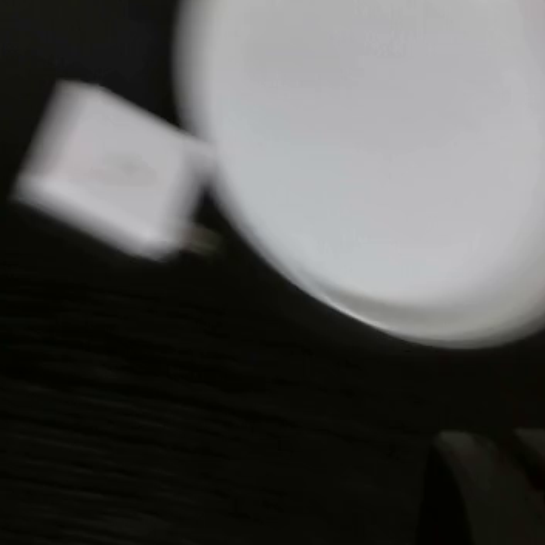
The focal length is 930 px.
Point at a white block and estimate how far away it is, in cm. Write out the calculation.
Position in the image: (111, 173)
Opposite edges: (88, 232), (145, 113)
Size in the image = √((145 − 88)² + (232 − 113)²) = 132 px
Real size ≈ 5.3 cm
Depth = focal length × real size ÷ size in the image = 930 × 5.3 ÷ 132 = 37.3 cm
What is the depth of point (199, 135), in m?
0.383
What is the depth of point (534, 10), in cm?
43.5
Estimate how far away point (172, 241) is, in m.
0.377
